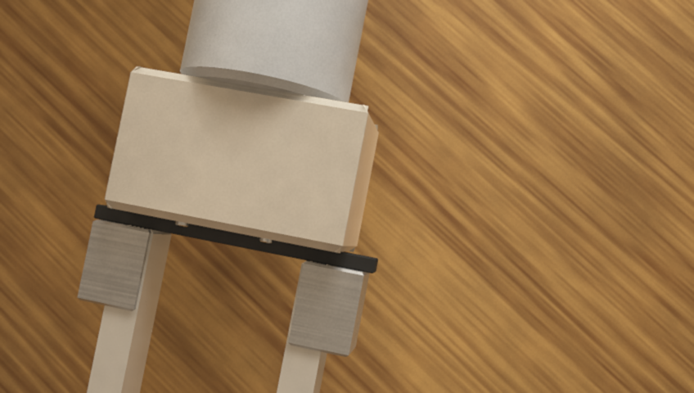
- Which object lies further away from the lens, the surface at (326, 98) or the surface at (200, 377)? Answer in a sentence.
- It's the surface at (200, 377).
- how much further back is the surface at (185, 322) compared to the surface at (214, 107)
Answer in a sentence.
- That's about 157 mm.
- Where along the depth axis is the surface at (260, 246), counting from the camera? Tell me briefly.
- Maybe 304 mm.
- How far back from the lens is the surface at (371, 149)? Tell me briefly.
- Looks like 319 mm.
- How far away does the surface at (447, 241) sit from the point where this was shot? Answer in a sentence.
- The depth is 455 mm.
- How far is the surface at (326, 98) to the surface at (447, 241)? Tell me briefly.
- Best guess: 185 mm.
